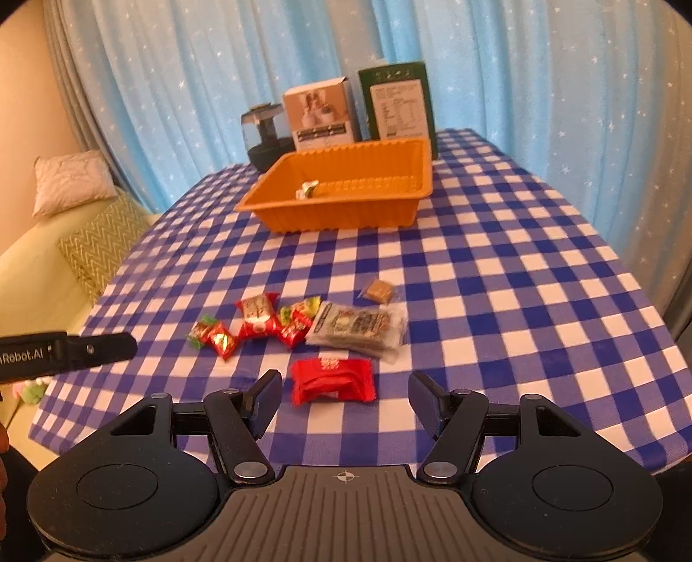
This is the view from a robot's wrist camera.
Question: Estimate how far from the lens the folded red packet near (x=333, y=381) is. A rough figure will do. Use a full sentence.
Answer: The distance between the lens and the folded red packet near (x=333, y=381) is 24 centimeters.

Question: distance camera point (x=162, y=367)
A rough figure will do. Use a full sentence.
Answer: Point (x=162, y=367) has a depth from the camera of 32 centimeters.

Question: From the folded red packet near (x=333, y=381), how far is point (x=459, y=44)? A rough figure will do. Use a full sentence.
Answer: Between the folded red packet near (x=333, y=381) and point (x=459, y=44), the distance is 85 centimeters.

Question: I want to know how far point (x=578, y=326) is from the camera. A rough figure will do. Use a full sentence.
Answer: By my estimate, point (x=578, y=326) is 25 centimeters from the camera.

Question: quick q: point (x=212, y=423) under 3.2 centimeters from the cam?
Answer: no

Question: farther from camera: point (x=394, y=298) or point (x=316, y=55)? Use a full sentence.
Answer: Of the two, point (x=394, y=298) and point (x=316, y=55), the farther is point (x=316, y=55).

